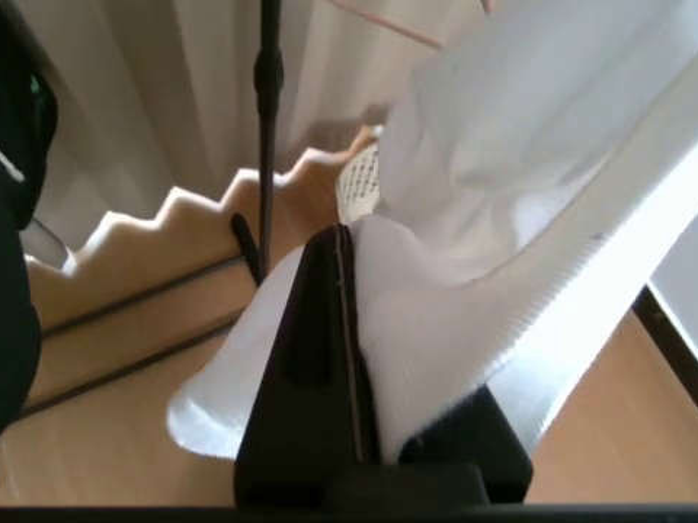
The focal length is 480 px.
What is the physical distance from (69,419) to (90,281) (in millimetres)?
340

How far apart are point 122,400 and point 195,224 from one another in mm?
490

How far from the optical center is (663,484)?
4.186 ft

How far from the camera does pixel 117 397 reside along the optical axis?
110.0 cm

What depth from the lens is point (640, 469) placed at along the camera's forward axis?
4.193 feet

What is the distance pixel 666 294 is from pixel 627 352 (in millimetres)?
192

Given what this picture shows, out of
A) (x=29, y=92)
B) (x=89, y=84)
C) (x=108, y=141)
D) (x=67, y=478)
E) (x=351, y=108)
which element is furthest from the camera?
(x=351, y=108)

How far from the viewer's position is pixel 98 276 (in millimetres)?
1187

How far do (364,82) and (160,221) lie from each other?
0.653 meters

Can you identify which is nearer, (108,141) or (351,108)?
(108,141)

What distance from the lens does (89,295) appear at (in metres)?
1.166

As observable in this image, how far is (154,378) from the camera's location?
3.714 ft

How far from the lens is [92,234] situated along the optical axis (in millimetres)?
1179

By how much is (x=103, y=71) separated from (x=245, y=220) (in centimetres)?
59.2

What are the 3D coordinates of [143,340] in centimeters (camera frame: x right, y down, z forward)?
(-51.6, 19.8, 115.4)

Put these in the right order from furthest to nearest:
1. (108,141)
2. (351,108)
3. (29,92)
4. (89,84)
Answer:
(351,108)
(108,141)
(89,84)
(29,92)

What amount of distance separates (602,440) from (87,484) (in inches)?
50.51

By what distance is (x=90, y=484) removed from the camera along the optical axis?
3.368ft

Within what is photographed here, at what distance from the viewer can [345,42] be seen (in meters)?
1.010

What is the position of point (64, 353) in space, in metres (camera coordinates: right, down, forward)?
(-0.694, 0.226, 1.108)

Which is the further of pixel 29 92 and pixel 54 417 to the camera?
pixel 54 417

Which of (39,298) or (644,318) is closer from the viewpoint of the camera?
(39,298)

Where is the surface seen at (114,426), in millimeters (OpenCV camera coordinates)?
(-554, 389, 1078)
